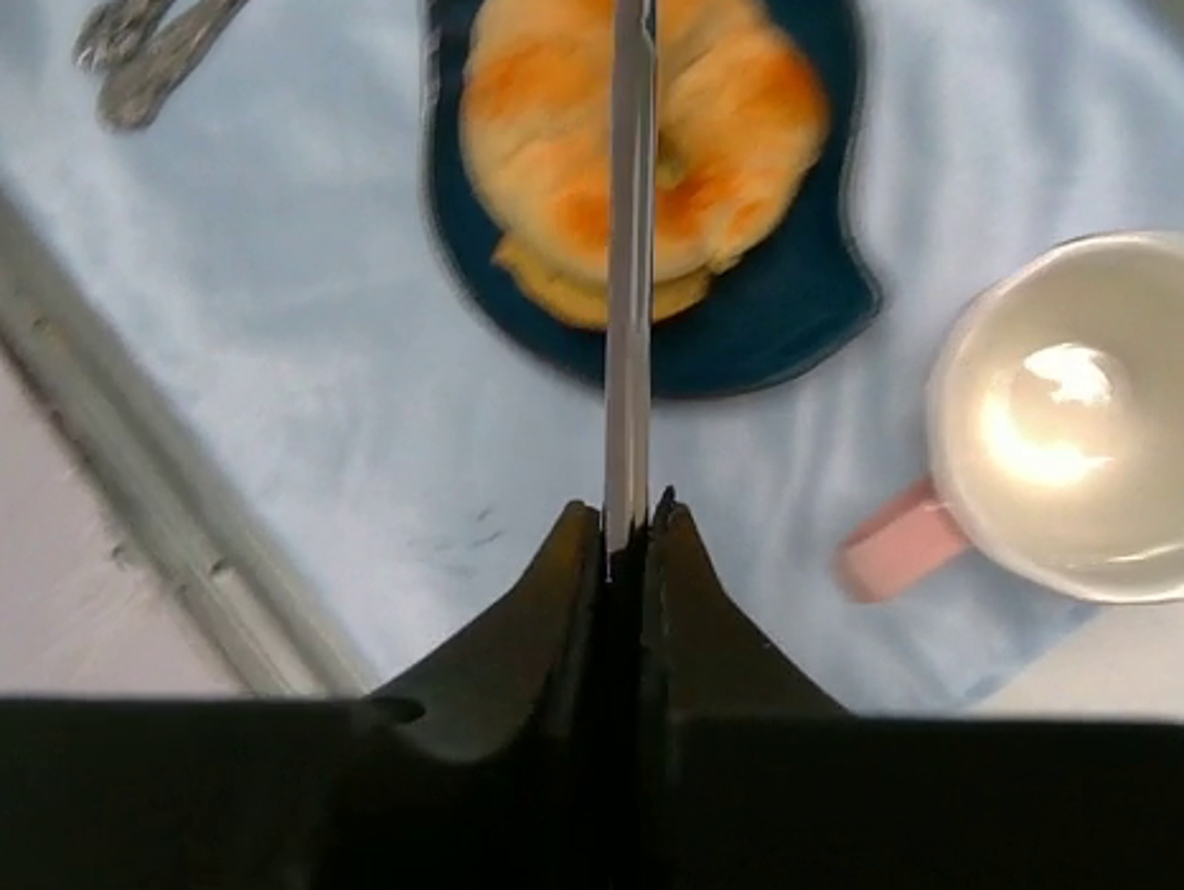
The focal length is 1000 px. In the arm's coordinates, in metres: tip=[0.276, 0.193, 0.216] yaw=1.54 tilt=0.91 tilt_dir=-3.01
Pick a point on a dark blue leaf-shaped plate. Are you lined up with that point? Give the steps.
Dark blue leaf-shaped plate: at (796, 296)
Going straight down, the gripper lands at: (779, 465)
Gap right in the image: about 0.008 m
Gap up in the image: about 0.055 m
Image right, in the arm's axes = (cos(yaw), sin(yaw)) = (cos(1.54), sin(1.54)) = (0.031, 1.000)
Image up, in the arm's axes = (-sin(yaw), cos(yaw)) = (-1.000, 0.031)
Move = gap right * image right + gap up * image up = 0.008 * (0.031, 1.000) + 0.055 * (-1.000, 0.031) = (-0.055, 0.010) m
Target = tip + move = (0.276, 0.193) + (-0.055, 0.010) = (0.221, 0.203) m
Distance to move = sqrt((-0.055)^2 + 0.010^2) = 0.056 m
Lined up (within 0.02 m)? 0.056 >= 0.02, so no
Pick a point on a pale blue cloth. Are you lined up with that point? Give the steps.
Pale blue cloth: at (250, 245)
Going straight down, the gripper lands at: (779, 465)
Gap right in the image: about -0.208 m
Gap up in the image: about 0.083 m
Image right, in the arm's axes = (cos(yaw), sin(yaw)) = (cos(1.54), sin(1.54)) = (0.031, 1.000)
Image up, in the arm's axes = (-sin(yaw), cos(yaw)) = (-1.000, 0.031)
Move = gap right * image right + gap up * image up = -0.208 * (0.031, 1.000) + 0.083 * (-1.000, 0.031) = (-0.089, -0.205) m
Target = tip + move = (0.276, 0.193) + (-0.089, -0.205) = (0.187, -0.012) m
Distance to move = sqrt((-0.089)^2 + (-0.205)^2) = 0.223 m
Lined up (within 0.02 m)? 0.223 >= 0.02, so no
